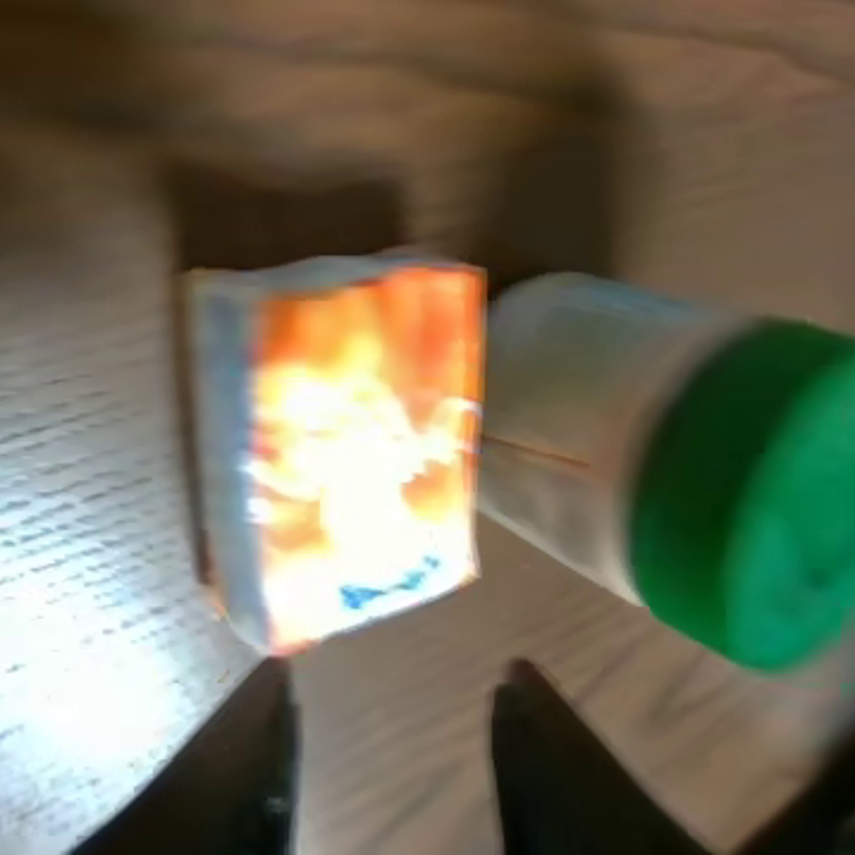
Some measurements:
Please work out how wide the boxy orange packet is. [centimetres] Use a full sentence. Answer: Measured across, the boxy orange packet comes to 5.5 centimeters.
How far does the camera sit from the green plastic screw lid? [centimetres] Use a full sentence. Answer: The z-distance from the camera to the green plastic screw lid is 13.0 centimeters.
